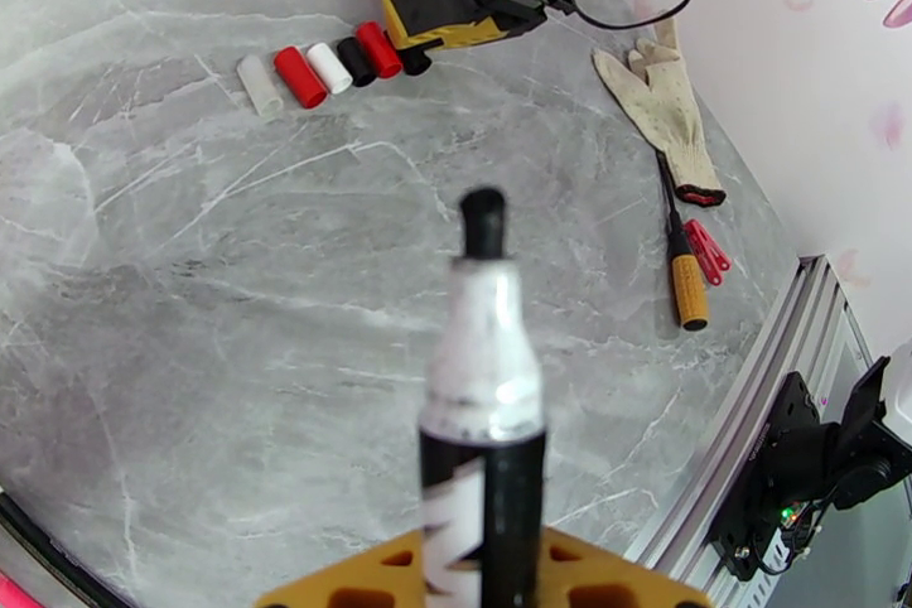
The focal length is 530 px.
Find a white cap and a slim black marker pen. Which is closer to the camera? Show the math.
White cap: pixel (323, 58), depth ≈ 27.7 cm
Slim black marker pen: pixel (481, 418), depth ≈ 5.2 cm
Depths: 5.2 < 27.7
Closer: slim black marker pen
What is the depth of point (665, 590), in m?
0.06
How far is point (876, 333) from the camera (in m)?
0.55
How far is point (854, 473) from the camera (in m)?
0.28
